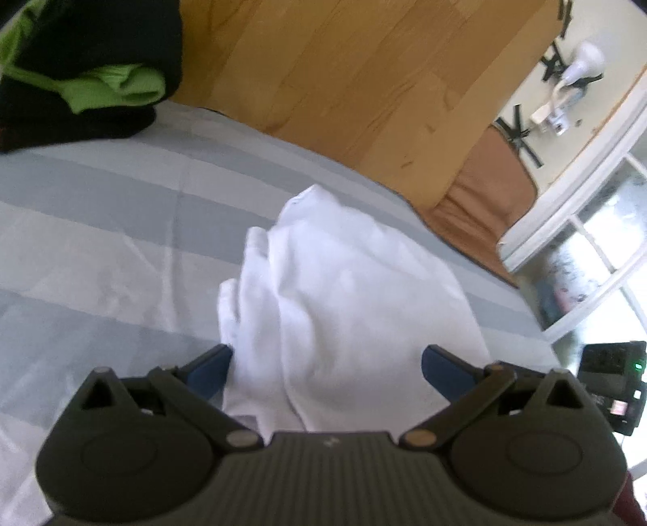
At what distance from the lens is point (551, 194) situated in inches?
23.54

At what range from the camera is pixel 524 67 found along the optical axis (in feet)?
1.214

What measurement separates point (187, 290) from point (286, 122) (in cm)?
35.1

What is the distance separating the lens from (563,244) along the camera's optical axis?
2.039 ft

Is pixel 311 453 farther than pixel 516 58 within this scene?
No

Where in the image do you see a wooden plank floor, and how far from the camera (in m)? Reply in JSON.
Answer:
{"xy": [343, 73], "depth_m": 0.371}

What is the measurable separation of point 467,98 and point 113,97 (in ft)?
1.719

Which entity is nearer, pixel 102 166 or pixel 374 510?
pixel 374 510

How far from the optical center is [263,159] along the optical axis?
0.328 metres

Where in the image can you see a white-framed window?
(586, 227)

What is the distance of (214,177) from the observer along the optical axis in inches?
9.93

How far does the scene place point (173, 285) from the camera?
0.164 m

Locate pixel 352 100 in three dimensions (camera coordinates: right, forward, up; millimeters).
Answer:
(41, 409, 274)

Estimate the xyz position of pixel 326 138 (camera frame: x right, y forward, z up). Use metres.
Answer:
(0.000, 0.453, 0.226)

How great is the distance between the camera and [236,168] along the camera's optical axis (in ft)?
0.929

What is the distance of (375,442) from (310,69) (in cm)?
45.0

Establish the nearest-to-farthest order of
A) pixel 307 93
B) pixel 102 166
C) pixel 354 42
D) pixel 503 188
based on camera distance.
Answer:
pixel 102 166 < pixel 354 42 < pixel 307 93 < pixel 503 188

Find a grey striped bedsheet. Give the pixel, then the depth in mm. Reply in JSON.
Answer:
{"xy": [101, 227], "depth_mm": 153}

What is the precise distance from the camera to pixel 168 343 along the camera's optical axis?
0.463 feet

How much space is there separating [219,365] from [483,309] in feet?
1.340
